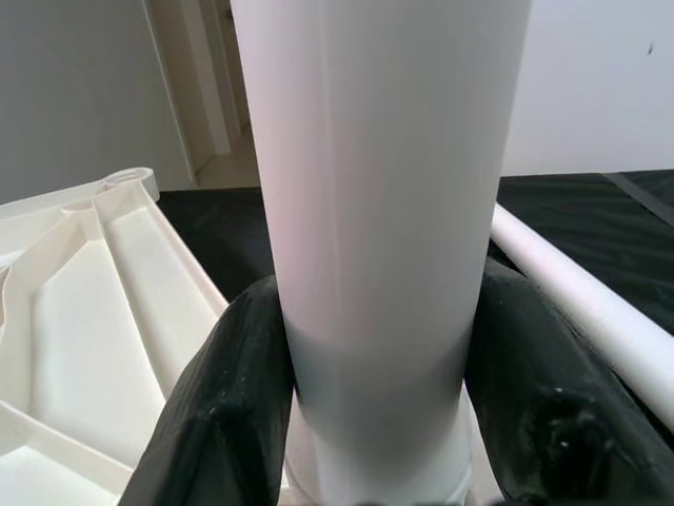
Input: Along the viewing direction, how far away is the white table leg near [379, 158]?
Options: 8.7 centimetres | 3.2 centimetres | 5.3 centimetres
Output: 5.3 centimetres
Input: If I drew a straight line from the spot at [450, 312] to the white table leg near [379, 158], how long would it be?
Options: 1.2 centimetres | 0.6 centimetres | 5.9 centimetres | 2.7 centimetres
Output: 2.7 centimetres
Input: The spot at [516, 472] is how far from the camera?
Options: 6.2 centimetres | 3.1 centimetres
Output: 6.2 centimetres
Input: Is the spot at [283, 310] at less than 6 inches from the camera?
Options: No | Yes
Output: Yes
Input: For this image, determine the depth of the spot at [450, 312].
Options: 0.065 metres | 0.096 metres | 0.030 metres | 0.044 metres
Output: 0.065 metres
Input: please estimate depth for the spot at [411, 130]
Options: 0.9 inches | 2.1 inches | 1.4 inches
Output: 2.1 inches
